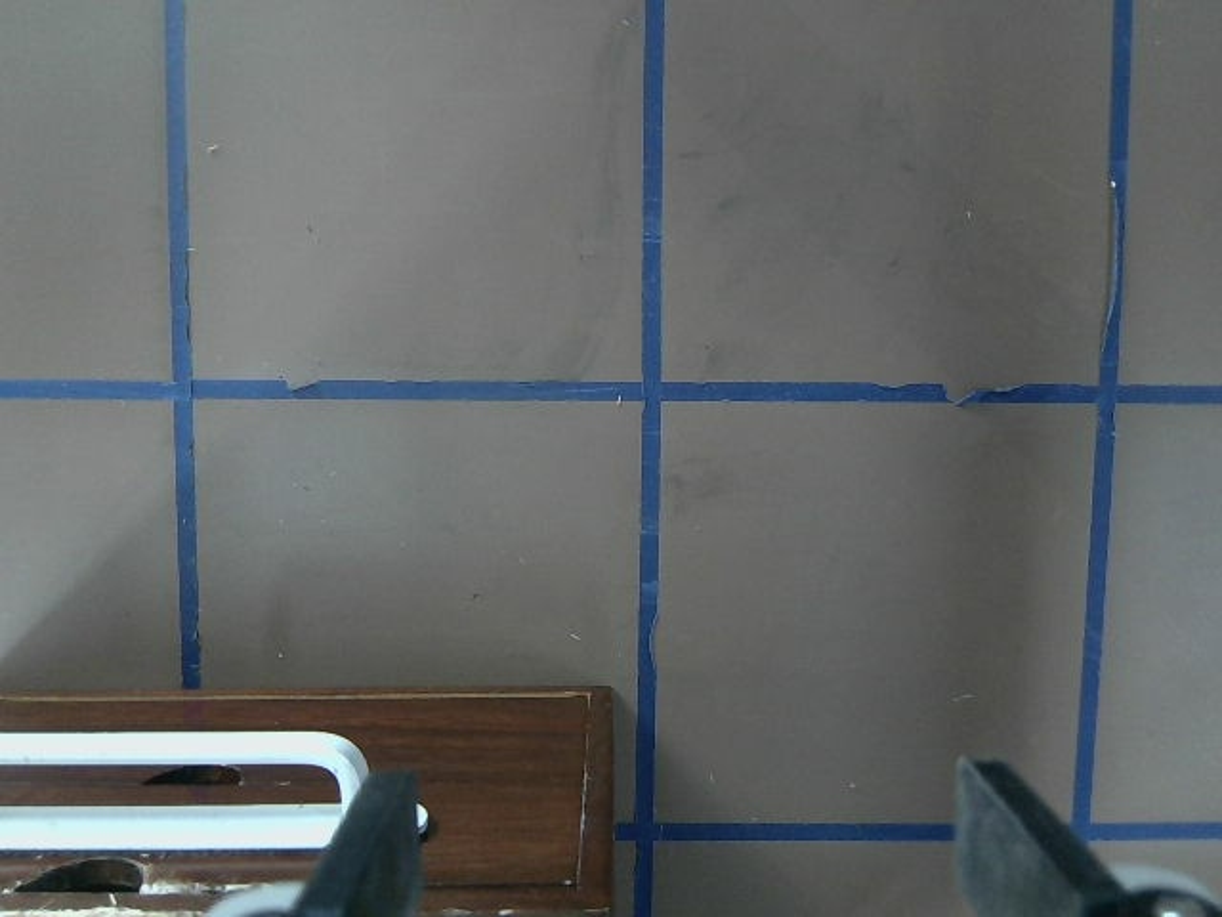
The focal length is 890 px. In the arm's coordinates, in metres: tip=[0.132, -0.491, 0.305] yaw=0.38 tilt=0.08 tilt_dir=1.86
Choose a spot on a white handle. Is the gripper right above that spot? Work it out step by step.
White handle: pixel (298, 826)
Spot straight below the gripper: (639, 556)
Offset right in the image ≈ -0.124 m
Offset up in the image ≈ -0.070 m
Image right, in the arm's axes = (cos(yaw), sin(yaw)) = (cos(0.38), sin(0.38)) = (0.929, 0.371)
Image up, in the arm's axes = (-sin(yaw), cos(yaw)) = (-0.371, 0.929)
Move = offset right · image right + offset up · image up = -0.124 · (0.929, 0.371) + (-0.070) · (-0.371, 0.929) = (-0.089, -0.111) m
Goal = tip + move = (0.132, -0.491) + (-0.089, -0.111) = (0.043, -0.602) m
Distance to move = √((-0.089)² + (-0.111)²) = 0.142 m
Lined up (within 0.02 m)? 0.142 ≥ 0.02, so no
